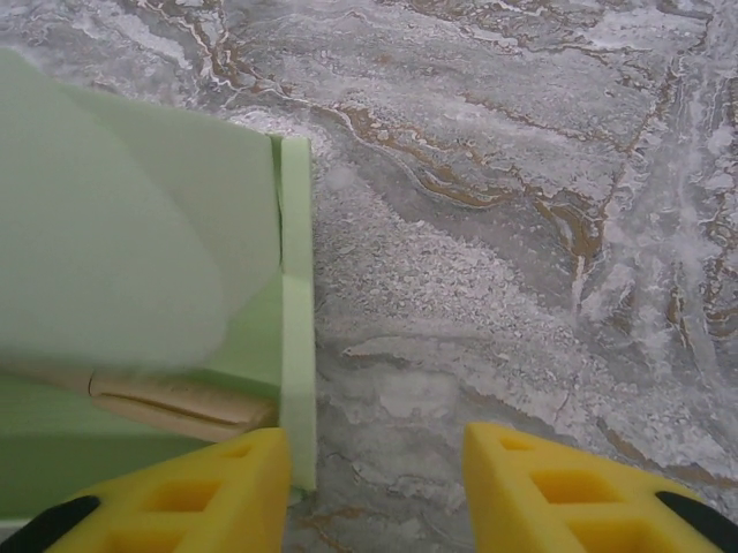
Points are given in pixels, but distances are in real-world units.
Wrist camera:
### distance the spot at pixel (394, 23) and the spot at pixel (492, 360)
18.0 centimeters.

### camera to the spot at pixel (435, 43) distance pls
22.0 centimeters.

### Find the distance between the spot at pixel (394, 23) and the camera.
23.0 centimeters.

### Camera-to-spot at pixel (604, 105) range?
19.4 centimeters.

